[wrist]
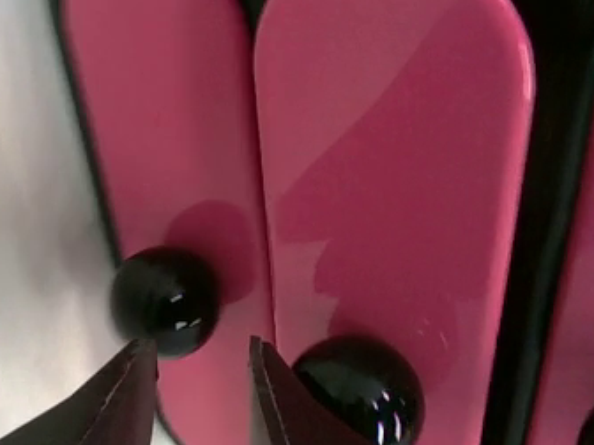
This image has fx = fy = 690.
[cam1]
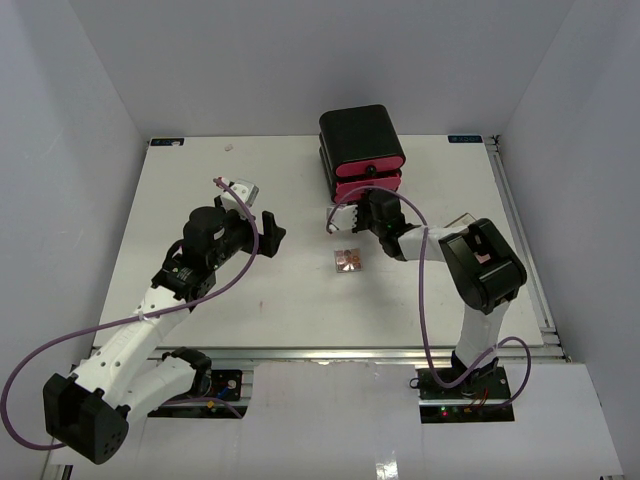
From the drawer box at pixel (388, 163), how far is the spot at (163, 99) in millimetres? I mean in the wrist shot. 56 millimetres
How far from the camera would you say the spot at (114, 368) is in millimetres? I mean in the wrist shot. 120 millimetres
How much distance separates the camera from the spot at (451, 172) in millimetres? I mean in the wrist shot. 135 millimetres
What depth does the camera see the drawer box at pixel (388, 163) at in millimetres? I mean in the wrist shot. 139 millimetres
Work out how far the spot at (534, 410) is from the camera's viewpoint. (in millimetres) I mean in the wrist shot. 157 millimetres
